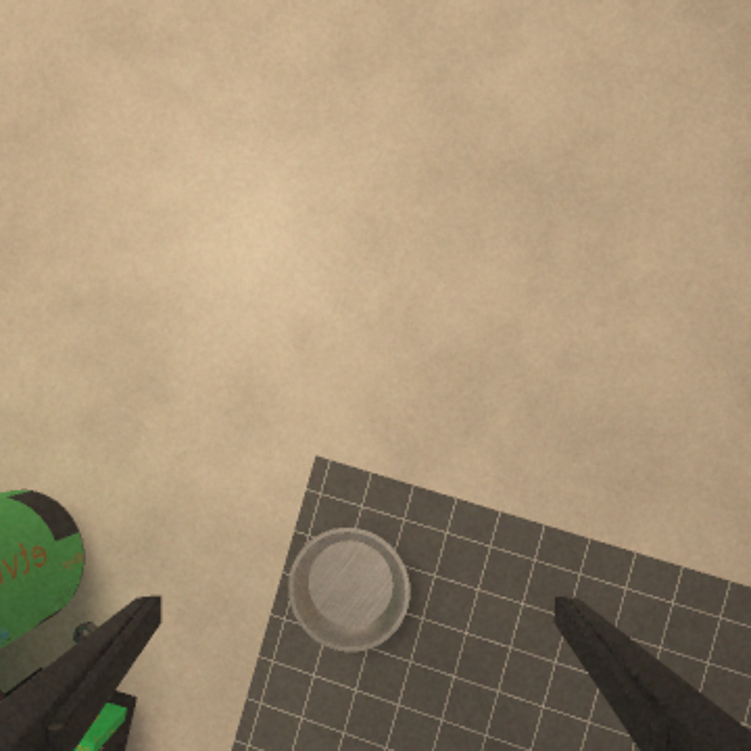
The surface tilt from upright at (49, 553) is 0°.
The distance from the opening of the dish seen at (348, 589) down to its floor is 0.7 cm.
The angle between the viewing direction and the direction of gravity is 4°.
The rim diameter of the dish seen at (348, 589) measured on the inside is 5.1 cm.
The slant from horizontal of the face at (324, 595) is 1°.
